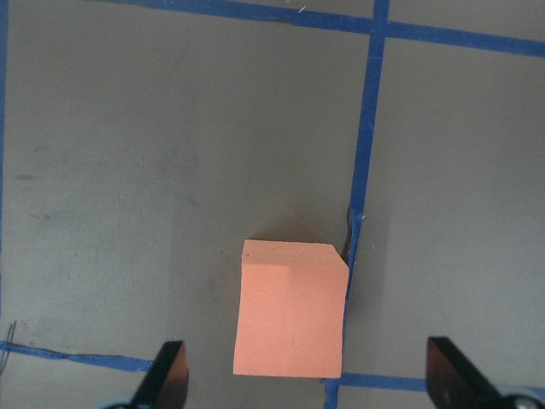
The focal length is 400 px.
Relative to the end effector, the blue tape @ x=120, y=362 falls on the left.
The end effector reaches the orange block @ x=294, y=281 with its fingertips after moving 0.2 cm to the left, 1.3 cm up and 4.9 cm forward.
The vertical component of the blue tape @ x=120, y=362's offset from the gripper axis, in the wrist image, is 6.2 cm down.
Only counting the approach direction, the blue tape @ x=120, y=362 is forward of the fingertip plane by 10.6 cm.
